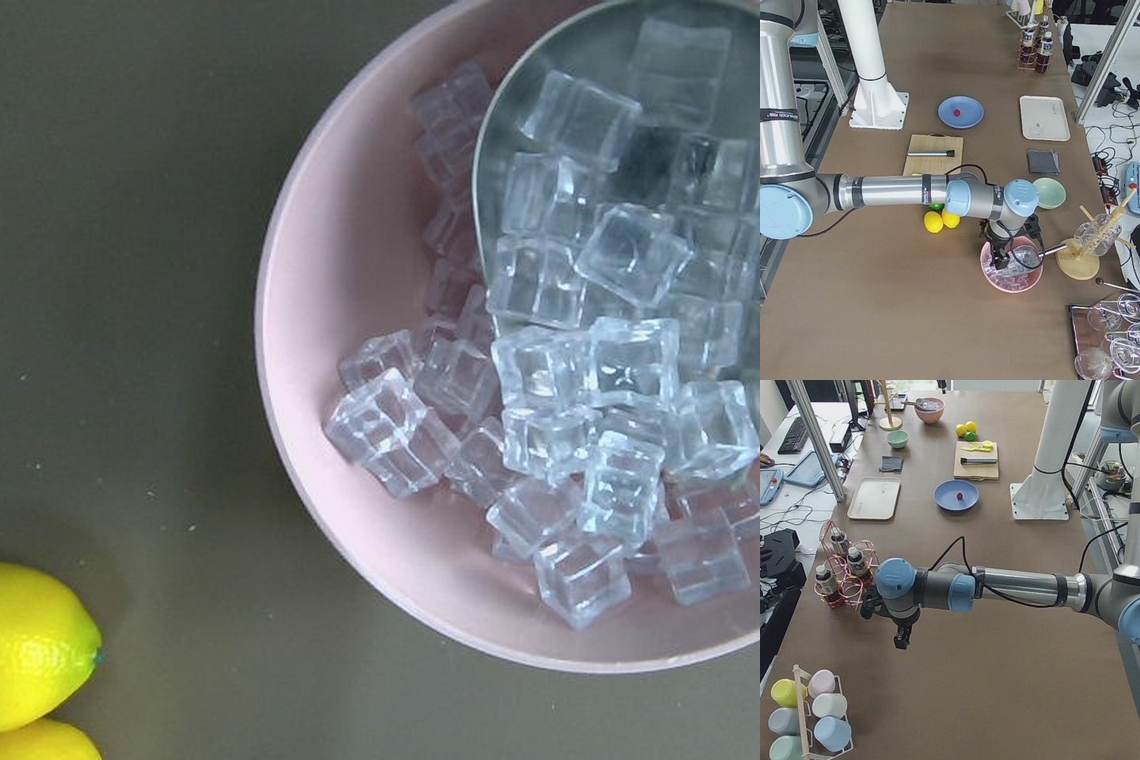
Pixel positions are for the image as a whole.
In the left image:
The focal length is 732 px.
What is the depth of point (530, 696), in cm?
33.2
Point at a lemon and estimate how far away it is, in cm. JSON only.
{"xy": [12, 640], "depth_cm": 28.5}
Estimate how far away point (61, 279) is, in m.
0.316
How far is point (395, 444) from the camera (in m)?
0.250
